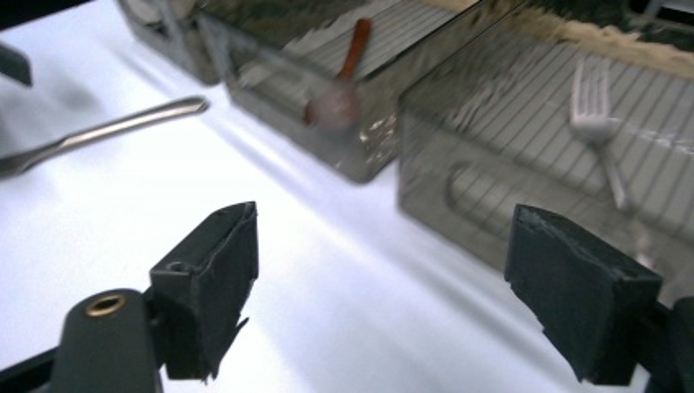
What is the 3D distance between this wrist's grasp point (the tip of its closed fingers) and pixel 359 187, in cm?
11.5

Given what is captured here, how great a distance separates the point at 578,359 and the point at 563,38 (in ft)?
1.087

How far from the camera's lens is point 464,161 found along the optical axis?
0.502 feet

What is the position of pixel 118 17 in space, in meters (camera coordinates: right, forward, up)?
(-0.265, 0.411, 0.210)

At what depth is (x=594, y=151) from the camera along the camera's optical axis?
0.230 metres

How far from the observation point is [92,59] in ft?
1.161

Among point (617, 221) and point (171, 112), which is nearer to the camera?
point (617, 221)

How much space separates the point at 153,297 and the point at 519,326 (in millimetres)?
161

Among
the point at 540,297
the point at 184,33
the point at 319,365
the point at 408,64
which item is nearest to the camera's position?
the point at 540,297

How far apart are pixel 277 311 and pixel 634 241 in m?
0.151

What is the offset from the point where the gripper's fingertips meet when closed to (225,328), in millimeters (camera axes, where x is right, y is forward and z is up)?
(-35, -36, -20)

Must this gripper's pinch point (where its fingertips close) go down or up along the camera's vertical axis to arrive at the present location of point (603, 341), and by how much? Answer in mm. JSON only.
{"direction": "down", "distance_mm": 19}

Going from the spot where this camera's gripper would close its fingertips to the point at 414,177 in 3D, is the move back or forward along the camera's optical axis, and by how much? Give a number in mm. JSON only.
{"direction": "forward", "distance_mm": 73}

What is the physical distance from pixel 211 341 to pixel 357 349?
0.110 m

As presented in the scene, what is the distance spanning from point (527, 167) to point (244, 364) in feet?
0.489

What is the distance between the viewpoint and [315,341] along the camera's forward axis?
169 mm

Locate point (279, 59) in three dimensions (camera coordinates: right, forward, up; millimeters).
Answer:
(-36, 192, 75)

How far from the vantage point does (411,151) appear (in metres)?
0.175

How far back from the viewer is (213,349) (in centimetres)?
7.0

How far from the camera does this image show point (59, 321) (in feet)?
0.606

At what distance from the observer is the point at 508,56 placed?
0.862 ft

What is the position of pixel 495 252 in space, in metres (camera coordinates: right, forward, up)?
(0.074, 0.175, -0.027)

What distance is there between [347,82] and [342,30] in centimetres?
21.1

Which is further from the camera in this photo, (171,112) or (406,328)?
(171,112)

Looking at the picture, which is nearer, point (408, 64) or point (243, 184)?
point (408, 64)

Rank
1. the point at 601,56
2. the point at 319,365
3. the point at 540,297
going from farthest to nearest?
the point at 601,56, the point at 319,365, the point at 540,297

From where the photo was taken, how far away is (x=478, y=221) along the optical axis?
16.8 centimetres
